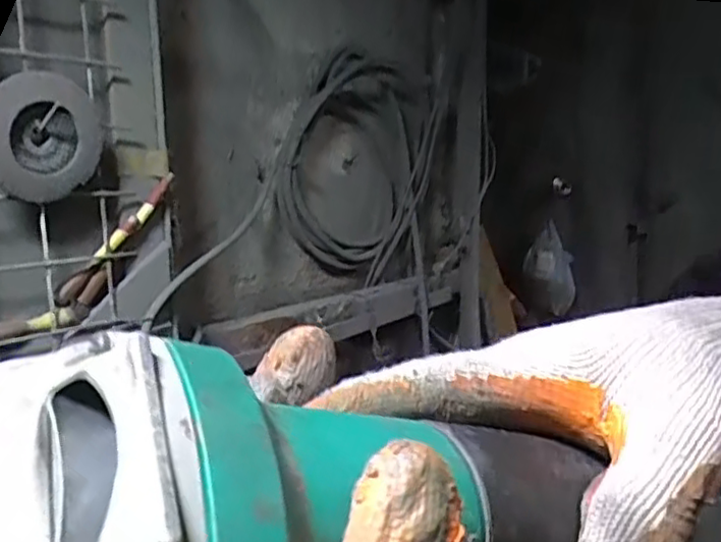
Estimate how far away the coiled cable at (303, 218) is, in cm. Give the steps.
Opposite edges: (395, 70), (313, 257)
Actual size ~ 30.1 cm
Apparent size = sqrt((395 - 313)**2 + (257 - 70)**2) = 204 px
Focal length ~ 670 px
Depth = focal length * actual size / apparent size = 670 * 30.1 / 204 = 98.9 cm
